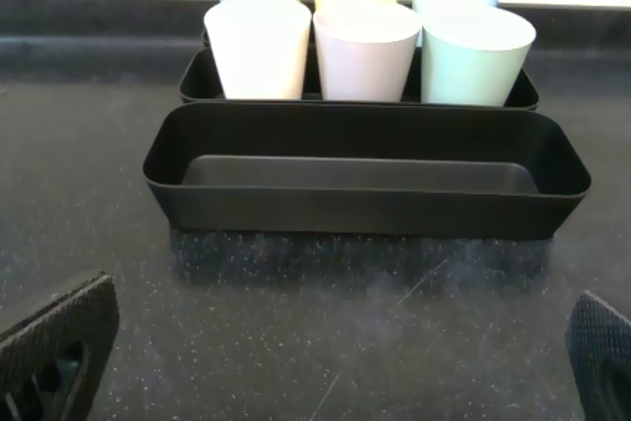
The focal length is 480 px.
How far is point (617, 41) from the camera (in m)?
0.475
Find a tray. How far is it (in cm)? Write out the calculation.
Pixel: (364, 203)
Opposite edges: (144, 162), (587, 176)
Size in pixels = √((587 - 144)² + (176 - 162)²) = 443 px
Physical size ≈ 26.4 cm
Distance = focal length × physical size / size in pixels = 480 × 26.4 / 443 = 28.6 cm
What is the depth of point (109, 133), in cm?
38.2
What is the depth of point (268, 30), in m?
0.345
